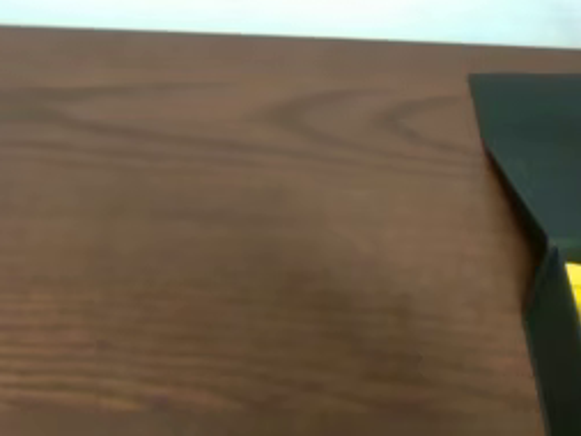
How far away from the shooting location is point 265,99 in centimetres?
62.2

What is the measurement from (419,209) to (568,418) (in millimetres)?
195

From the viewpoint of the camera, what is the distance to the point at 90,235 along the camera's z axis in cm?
54.0

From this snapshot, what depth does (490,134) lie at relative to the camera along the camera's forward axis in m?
0.589

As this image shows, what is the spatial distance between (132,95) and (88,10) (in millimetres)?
123

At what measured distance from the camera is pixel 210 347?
481mm

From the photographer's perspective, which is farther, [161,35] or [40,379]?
[161,35]

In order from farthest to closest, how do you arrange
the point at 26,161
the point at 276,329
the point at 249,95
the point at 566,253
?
the point at 249,95, the point at 26,161, the point at 276,329, the point at 566,253

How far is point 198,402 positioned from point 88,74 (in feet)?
1.029

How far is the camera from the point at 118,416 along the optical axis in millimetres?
455

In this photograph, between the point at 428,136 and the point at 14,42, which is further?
the point at 14,42

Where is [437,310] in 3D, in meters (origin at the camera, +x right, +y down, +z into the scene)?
(0.099, 0.062, 0.491)

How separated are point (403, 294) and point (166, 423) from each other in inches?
6.74

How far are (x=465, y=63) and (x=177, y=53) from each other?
247 millimetres

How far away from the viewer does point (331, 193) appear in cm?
55.6

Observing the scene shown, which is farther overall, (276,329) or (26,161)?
(26,161)

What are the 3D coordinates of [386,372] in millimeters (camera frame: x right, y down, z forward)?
(62, 98, 465)

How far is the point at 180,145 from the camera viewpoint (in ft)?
1.937

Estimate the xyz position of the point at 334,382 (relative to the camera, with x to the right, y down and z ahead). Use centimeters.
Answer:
(2.8, 10.2, 46.3)

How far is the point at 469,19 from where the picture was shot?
2.212 feet

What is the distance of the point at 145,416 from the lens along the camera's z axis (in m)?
0.454

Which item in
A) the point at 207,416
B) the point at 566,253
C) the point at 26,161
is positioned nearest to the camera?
the point at 566,253

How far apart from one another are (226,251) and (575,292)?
23.7 centimetres
